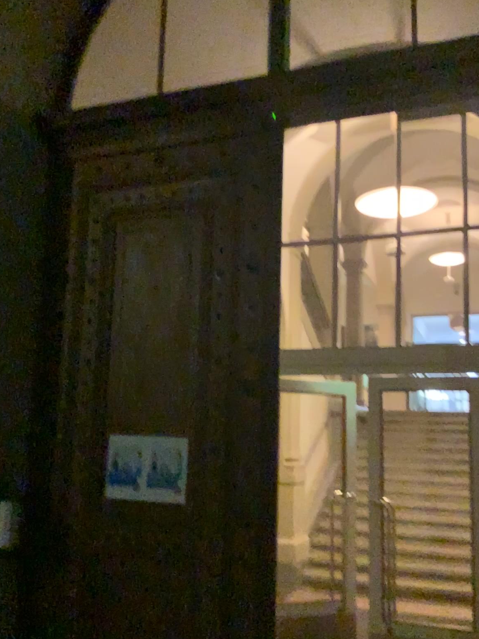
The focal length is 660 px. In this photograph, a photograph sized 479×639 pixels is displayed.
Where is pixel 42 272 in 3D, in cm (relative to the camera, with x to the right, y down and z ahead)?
(-100, -24, 338)

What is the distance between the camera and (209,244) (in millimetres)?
3184

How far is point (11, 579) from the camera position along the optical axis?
3.07 meters

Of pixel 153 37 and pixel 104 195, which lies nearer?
pixel 104 195

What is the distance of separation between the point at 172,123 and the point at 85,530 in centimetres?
202

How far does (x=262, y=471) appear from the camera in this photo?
289cm

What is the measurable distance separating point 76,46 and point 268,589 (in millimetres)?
2904

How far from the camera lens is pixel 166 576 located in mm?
2977

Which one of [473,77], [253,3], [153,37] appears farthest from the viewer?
[253,3]

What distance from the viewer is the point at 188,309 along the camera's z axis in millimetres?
3176

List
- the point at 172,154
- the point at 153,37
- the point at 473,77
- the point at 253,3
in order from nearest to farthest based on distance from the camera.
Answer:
the point at 473,77
the point at 172,154
the point at 153,37
the point at 253,3

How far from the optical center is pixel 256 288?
3.05 m

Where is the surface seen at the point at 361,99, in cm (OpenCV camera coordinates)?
(53, -95, 289)

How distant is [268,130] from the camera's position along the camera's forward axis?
123 inches

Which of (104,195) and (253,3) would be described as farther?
(253,3)

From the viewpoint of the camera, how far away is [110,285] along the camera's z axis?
11.0ft

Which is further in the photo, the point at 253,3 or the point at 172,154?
the point at 253,3

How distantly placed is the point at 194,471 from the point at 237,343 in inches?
24.1

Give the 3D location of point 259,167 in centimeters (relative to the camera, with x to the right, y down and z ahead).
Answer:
(9, -71, 313)

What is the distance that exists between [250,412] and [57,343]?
43.3 inches

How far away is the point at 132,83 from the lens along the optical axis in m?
4.17

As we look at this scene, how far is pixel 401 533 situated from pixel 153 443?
254 cm

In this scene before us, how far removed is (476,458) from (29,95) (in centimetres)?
370
